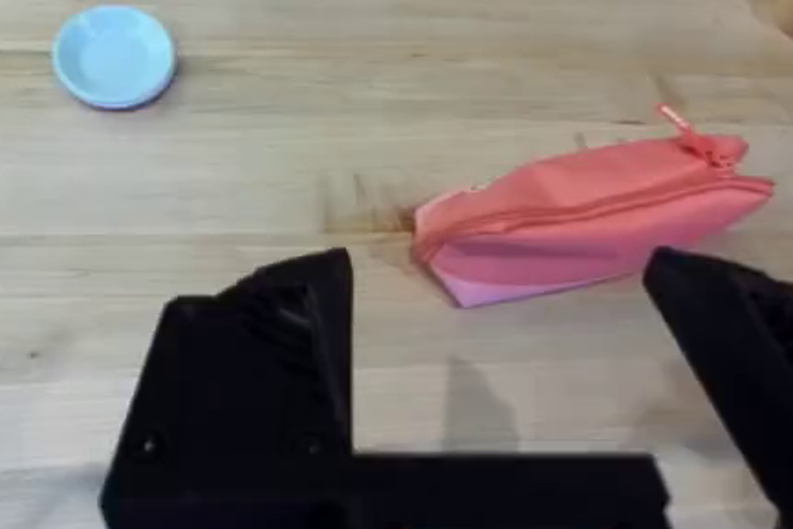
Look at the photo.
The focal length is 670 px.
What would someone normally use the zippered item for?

Holding pens and pencils

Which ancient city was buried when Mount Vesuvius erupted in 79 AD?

Pompeii

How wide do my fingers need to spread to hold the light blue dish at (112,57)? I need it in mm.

82 millimeters

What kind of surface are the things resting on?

A light wooden surface

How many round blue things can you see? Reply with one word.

One

